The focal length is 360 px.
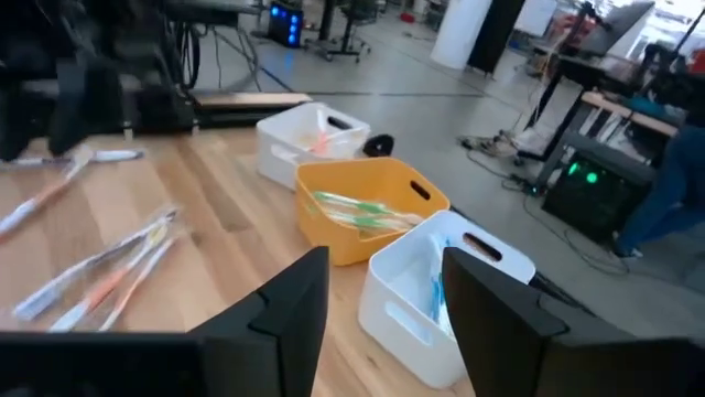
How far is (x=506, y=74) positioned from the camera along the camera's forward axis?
5557mm

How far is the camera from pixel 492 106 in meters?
4.984

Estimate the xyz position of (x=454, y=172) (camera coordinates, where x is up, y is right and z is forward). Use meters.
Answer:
(0.227, 0.859, 3.036)

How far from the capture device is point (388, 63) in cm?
523.9

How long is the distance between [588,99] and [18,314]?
3.312m

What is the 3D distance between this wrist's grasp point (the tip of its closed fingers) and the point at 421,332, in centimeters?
26.4

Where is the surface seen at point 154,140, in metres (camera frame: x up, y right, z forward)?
(0.099, -0.333, 0.599)

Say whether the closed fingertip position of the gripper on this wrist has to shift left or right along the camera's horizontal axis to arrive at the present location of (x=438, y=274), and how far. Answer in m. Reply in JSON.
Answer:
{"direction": "right", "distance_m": 0.095}

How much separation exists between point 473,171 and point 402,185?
2728 millimetres

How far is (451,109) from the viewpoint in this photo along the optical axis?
4.447m

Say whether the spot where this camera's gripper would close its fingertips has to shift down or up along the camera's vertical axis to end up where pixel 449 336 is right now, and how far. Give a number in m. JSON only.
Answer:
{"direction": "down", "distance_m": 0.103}

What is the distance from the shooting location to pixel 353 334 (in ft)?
1.267

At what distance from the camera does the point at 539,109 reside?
3597 millimetres

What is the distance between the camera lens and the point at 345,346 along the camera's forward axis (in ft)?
1.220

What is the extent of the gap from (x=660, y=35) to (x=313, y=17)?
3.993 meters

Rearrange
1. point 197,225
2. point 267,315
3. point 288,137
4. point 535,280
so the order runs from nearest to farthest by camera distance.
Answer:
point 267,315, point 197,225, point 535,280, point 288,137

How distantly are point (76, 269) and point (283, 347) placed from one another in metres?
0.403

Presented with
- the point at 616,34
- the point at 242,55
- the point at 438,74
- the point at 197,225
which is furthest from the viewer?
the point at 438,74

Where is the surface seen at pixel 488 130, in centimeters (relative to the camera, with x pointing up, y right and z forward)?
(79.3, 156.4, 412.4)

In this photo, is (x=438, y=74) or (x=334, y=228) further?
(x=438, y=74)

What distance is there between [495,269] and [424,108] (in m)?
4.375

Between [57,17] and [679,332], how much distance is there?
2823mm

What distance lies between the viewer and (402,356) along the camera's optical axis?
0.365 metres

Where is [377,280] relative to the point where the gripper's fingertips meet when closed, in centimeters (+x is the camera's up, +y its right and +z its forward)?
(-6.0, 1.3, 23.9)

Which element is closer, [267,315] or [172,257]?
[267,315]

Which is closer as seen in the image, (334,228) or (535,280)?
(334,228)

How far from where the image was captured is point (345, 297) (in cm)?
42.7
